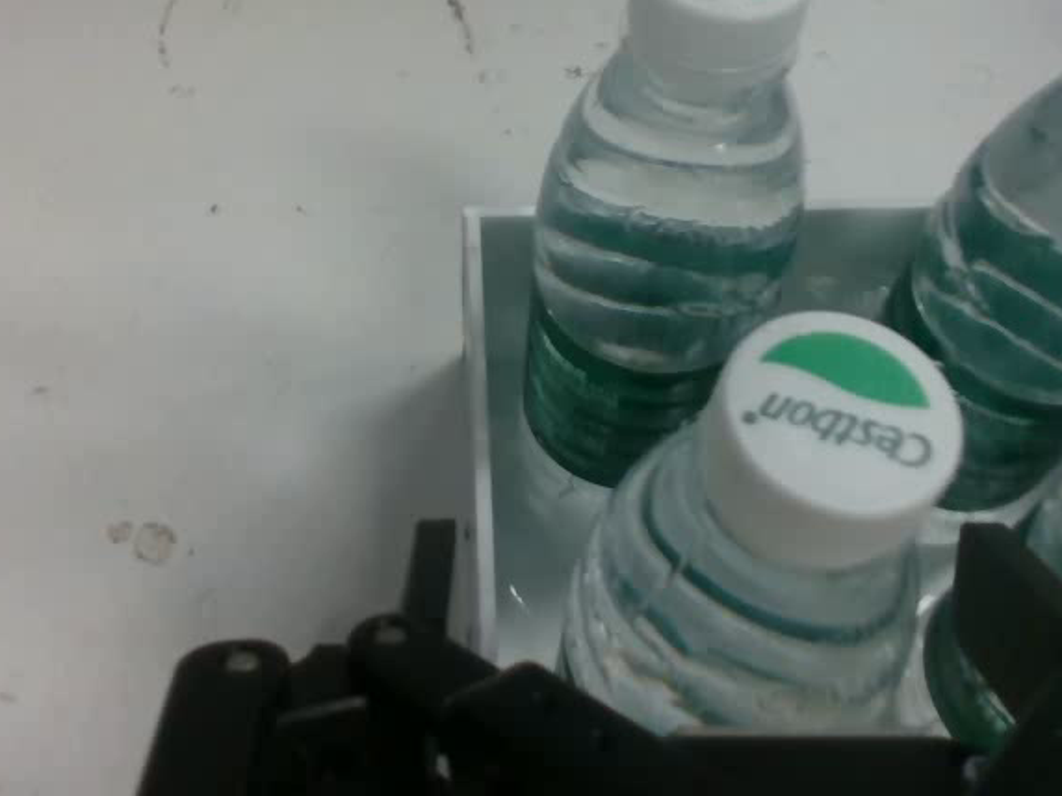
### Suppose the fingers open to 20 millimeters. Is the cap at (830, 420) too wide to slip between them? Return a boolean.
True

### To put the cap at (830, 420) at the bottle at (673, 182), which way in the frame must it move? Answer with up or down.
up

### Does sliding the bottle across to the cap at (830, 420) bring it closer to the camera or take it farther from the camera?
closer

